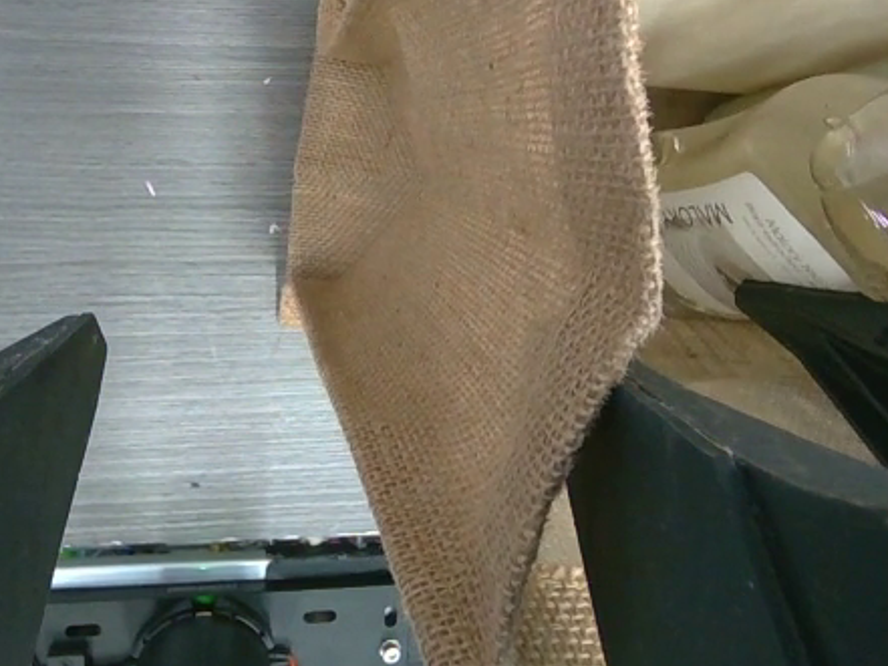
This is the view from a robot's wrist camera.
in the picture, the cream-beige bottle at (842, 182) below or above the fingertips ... above
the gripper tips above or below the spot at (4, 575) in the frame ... above
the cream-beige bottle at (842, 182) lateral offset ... 15 centimeters right
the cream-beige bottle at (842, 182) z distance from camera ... 23 centimeters
